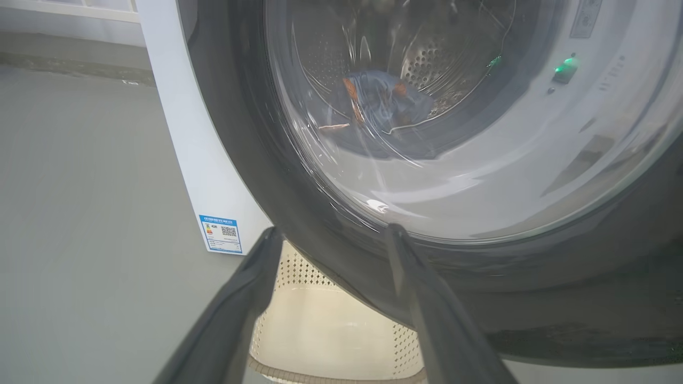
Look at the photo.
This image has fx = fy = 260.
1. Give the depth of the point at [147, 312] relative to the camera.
40.9 centimeters.
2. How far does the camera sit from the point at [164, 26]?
24.8 centimeters.
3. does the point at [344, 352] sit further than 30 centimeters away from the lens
Yes.
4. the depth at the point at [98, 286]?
41.9 centimeters.
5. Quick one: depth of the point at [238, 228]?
45.1 centimeters.
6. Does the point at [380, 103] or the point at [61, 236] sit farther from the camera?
The point at [61, 236].
